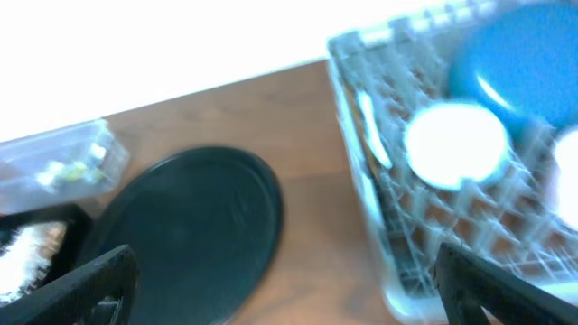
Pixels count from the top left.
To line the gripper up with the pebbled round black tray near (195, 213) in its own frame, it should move 16.0 centimetres left and 22.3 centimetres down.
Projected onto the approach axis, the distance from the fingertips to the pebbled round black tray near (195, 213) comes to 35.3 centimetres.
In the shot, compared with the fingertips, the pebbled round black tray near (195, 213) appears higher.
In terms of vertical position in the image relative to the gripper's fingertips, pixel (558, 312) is further down.
